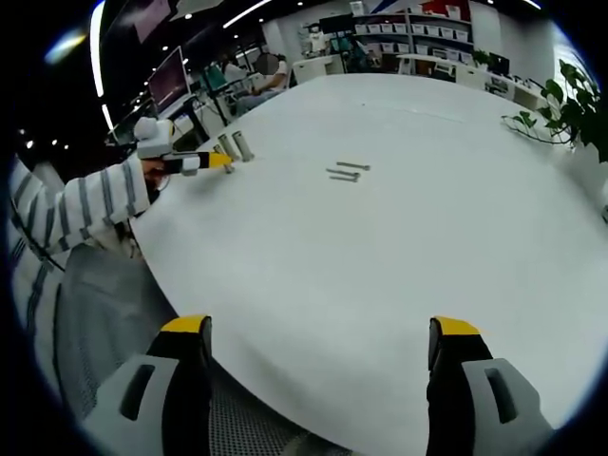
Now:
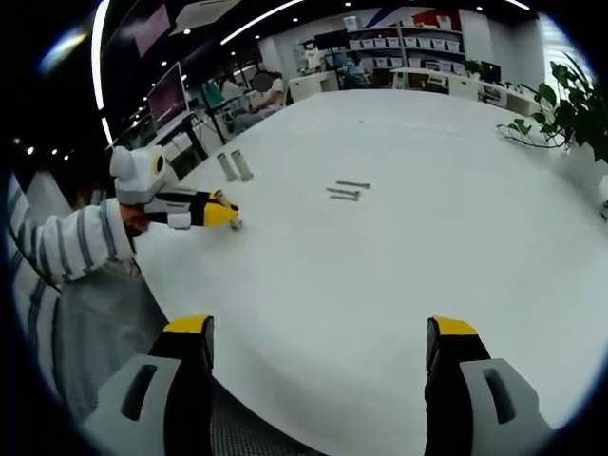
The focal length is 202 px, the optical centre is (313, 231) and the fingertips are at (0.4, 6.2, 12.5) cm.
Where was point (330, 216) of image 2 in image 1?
[329, 197]
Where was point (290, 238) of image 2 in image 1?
[288, 218]
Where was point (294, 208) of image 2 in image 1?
[294, 188]
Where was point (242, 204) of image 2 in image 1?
[243, 184]
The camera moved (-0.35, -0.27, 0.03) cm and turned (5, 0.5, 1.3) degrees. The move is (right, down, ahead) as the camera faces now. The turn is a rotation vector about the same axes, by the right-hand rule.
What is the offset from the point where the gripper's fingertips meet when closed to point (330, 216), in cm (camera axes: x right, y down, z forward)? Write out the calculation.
Match in image 1: (329, 197)
Lens distortion: small
With the camera's turn undone = (329, 197) rotated by (-5, -0.5, -1.3) degrees = (326, 215)
Parallax in x = 326 - 330 = -4 px, too small to triangulate
Depth ≈ 25.5 cm
Right of the camera = (x - centre x) × depth / focal length = (330 - 313) × 25.5 / 202 = 2.1 cm
Down from the camera = (y - centre y) × depth / focal length = (216 - 231) × 25.5 / 202 = -1.9 cm
Offset = (right, down, depth) - fingertips = (2.1, -1.9, 25.5) - (0.4, 6.2, 12.5) = (1.7, -8.1, 13.0) cm
Would the fingertips close on that exact spot? no
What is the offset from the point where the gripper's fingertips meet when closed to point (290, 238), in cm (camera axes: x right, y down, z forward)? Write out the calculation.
Match in image 1: (288, 218)
Lens distortion: small
With the camera's turn undone = (288, 218) rotated by (-5, -0.5, -1.3) degrees = (286, 236)
Parallax in x = 286 - 290 = -4 px, too small to triangulate
Depth ≈ 24.5 cm
Right of the camera = (x - centre x) × depth / focal length = (290 - 313) × 24.5 / 202 = -2.8 cm
Down from the camera = (y - centre y) × depth / focal length = (238 - 231) × 24.5 / 202 = 0.8 cm
Offset = (right, down, depth) - fingertips = (-2.8, 0.8, 24.5) - (0.4, 6.2, 12.5) = (-3.2, -5.4, 12.0) cm
Would the fingertips close on that exact spot? no
